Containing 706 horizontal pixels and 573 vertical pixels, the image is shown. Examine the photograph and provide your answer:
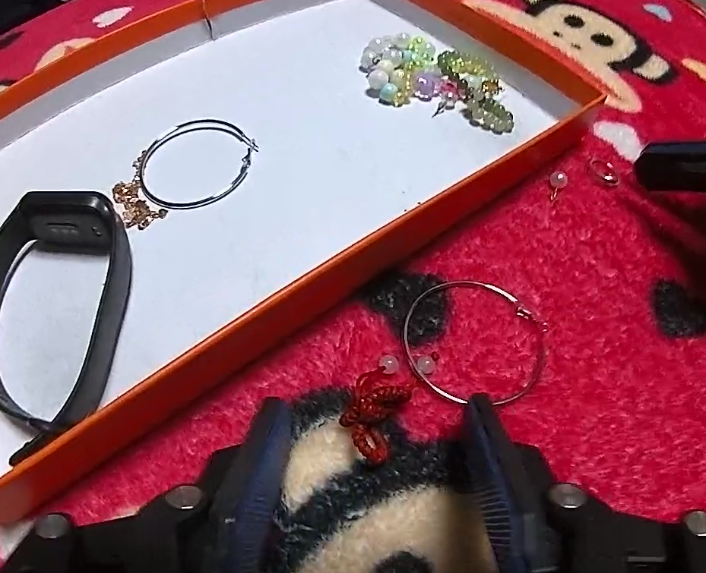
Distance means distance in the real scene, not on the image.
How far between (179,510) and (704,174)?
207 mm

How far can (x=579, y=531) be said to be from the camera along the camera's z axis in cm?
6.4

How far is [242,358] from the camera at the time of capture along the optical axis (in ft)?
0.441

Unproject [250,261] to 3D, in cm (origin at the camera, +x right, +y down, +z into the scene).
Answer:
(-3.6, -0.9, 16.3)

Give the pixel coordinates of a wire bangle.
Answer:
(476, 342)

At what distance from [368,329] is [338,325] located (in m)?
0.010

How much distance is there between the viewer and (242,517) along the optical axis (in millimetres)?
77

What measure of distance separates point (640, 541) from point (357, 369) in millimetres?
97

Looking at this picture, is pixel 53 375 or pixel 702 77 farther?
pixel 702 77

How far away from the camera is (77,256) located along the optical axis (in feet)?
0.527

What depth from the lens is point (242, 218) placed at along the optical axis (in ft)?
0.566

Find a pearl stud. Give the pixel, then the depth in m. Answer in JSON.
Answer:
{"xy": [559, 179], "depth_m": 0.190}

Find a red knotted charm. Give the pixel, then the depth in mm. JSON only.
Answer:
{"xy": [373, 410], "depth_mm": 134}

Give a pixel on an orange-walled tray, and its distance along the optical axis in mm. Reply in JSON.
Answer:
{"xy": [301, 281], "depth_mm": 125}

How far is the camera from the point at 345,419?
0.134 metres

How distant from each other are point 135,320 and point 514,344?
0.129 m

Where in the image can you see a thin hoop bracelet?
(198,164)

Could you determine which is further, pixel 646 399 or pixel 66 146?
pixel 66 146

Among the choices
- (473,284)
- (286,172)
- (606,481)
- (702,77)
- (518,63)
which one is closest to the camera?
(606,481)

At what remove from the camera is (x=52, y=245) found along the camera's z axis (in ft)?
0.533

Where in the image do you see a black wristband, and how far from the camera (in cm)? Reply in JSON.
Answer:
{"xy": [50, 304], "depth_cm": 14.9}

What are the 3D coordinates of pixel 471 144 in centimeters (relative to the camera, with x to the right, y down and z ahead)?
(5.3, -6.4, 20.0)

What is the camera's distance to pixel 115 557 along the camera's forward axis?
0.065 meters
